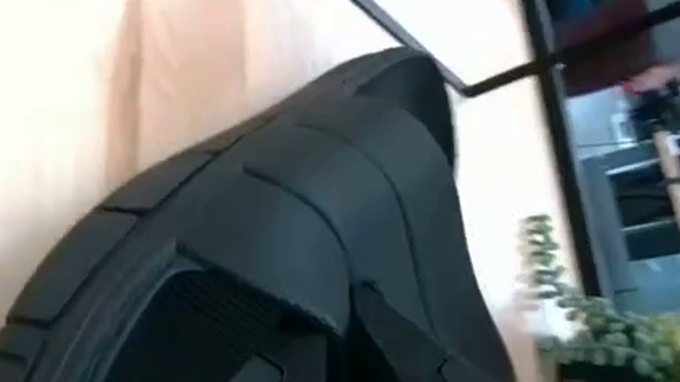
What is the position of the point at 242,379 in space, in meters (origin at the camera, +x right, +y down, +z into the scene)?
(-0.012, 0.024, 0.064)

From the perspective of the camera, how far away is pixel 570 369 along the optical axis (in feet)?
1.32

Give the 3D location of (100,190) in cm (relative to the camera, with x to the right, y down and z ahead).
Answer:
(-6.1, 0.0, 12.8)

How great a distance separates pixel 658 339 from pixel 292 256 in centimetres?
38.6

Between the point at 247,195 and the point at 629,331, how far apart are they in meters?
0.38

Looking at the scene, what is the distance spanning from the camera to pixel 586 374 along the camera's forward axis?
1.304ft

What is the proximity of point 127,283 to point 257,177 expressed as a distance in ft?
0.12

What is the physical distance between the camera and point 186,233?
94 mm

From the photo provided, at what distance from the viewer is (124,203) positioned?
9.9cm

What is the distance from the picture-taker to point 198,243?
9.3 centimetres

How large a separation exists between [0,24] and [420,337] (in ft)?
0.39

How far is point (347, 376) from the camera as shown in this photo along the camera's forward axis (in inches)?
3.47

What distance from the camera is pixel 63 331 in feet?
0.25

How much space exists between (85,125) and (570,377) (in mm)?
395

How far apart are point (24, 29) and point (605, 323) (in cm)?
41.2

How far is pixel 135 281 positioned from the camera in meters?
0.09

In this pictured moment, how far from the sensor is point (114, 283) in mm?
84

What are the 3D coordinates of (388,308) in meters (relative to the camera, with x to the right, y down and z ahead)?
(0.008, 0.021, 0.093)
